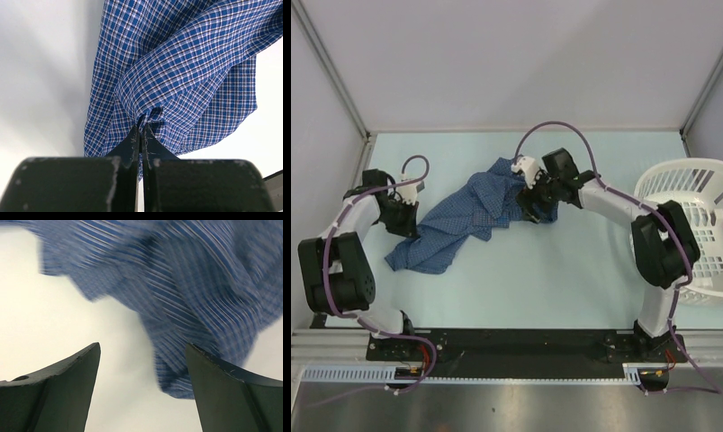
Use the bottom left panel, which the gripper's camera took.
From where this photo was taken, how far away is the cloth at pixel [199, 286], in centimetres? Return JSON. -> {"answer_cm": 19.2}
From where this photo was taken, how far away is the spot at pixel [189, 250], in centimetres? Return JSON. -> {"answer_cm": 18.2}
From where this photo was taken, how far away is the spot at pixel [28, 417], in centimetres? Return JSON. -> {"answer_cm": 6.3}
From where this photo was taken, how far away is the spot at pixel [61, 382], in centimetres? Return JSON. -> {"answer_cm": 8.2}
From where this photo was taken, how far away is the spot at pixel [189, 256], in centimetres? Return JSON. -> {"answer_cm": 18.4}
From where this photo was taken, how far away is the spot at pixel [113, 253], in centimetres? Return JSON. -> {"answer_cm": 19.5}
